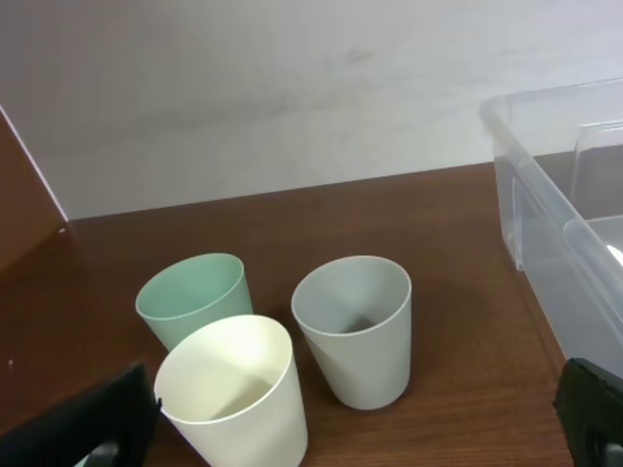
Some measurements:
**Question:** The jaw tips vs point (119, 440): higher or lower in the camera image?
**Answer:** higher

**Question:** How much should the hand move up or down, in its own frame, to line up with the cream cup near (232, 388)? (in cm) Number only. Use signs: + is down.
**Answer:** 14.0

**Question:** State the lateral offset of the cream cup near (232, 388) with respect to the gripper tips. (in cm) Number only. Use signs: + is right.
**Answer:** -8.3

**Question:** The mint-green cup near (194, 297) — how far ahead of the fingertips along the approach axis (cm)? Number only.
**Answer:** 21.6

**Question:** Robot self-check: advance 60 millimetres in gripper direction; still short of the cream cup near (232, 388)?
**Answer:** yes

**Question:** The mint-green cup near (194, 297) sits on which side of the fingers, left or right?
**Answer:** left

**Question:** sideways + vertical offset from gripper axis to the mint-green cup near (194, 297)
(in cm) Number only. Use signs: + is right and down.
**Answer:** -13.6, 12.6

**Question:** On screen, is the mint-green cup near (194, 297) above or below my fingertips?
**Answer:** above

